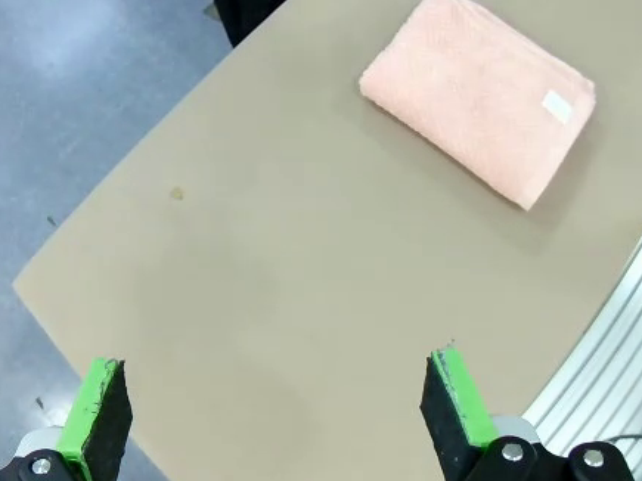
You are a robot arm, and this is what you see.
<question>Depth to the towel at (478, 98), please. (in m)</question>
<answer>0.611</answer>
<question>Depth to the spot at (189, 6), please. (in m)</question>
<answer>1.864</answer>
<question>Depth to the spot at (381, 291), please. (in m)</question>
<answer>0.618</answer>
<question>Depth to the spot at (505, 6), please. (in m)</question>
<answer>0.712</answer>
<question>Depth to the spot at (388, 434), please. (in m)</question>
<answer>0.573</answer>
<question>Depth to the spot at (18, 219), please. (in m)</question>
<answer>1.681</answer>
